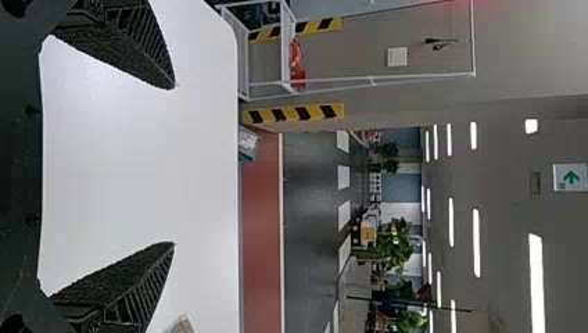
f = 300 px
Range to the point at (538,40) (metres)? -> 1.773 m
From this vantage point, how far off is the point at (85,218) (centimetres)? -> 30.7 cm
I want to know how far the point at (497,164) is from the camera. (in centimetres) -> 463.1 cm
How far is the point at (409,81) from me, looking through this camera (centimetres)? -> 195.1 cm
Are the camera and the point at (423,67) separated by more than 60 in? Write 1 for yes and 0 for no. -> 1
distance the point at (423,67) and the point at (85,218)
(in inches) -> 82.0 in
